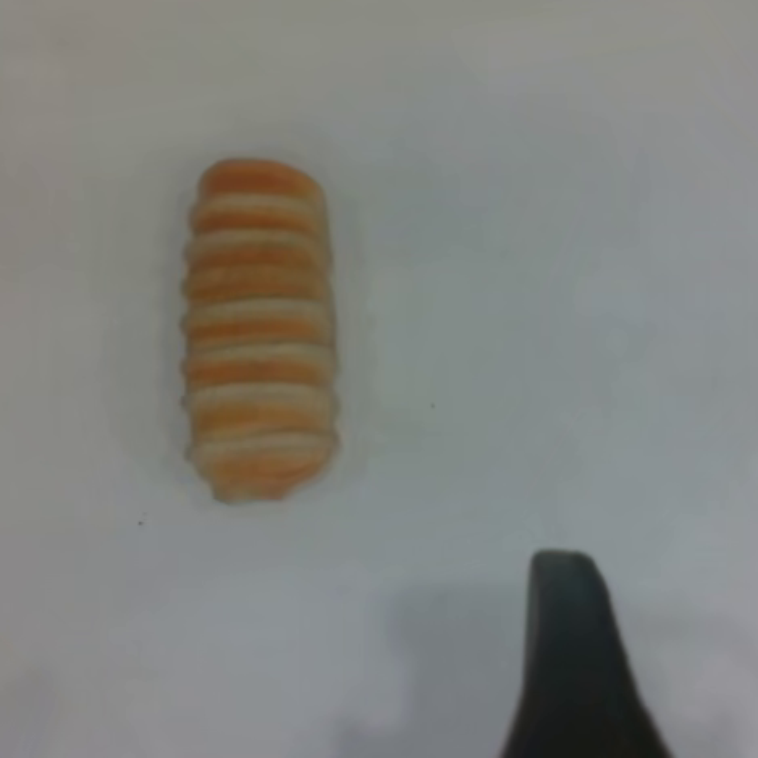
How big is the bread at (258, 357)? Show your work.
Physical size ≈ 14.3 cm
Endpoints: (252, 161), (263, 499)
Size in the image = √((263 - 252)² + (499 - 161)²) = 338 px
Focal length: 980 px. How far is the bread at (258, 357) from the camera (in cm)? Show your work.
Distance from the camera = focal length × physical size / size in the image = 980 × 14.3 / 338 = 41.5 cm
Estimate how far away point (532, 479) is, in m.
0.43
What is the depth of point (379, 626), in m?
0.41
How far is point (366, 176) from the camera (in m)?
0.46
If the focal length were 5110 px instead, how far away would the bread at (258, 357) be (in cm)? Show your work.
Distance from the camera = focal length × physical size / size in the image = 5110 × 14.3 / 338 = 216.2 cm
